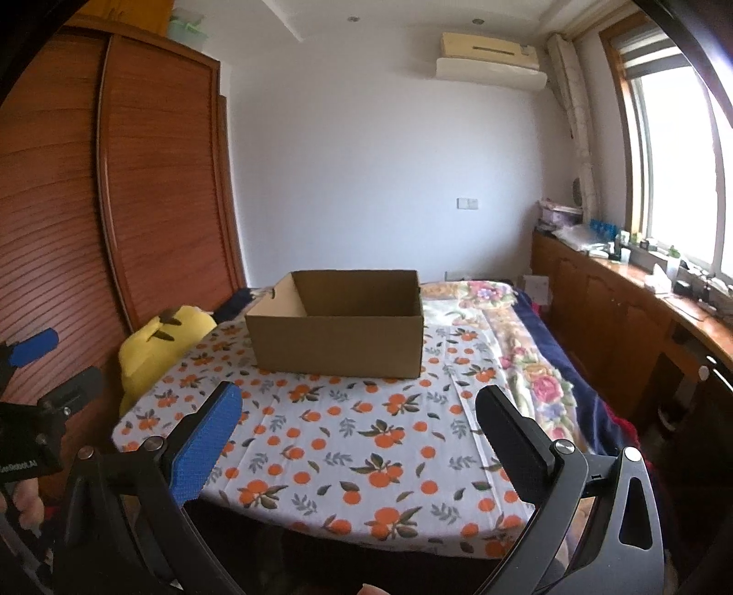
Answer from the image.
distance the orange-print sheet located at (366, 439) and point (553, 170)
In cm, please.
246.9 cm
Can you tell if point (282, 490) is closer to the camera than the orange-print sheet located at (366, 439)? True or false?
True
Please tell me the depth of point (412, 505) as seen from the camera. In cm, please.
25.9 cm
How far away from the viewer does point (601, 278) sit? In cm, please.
111.9 cm
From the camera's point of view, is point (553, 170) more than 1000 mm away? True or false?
True
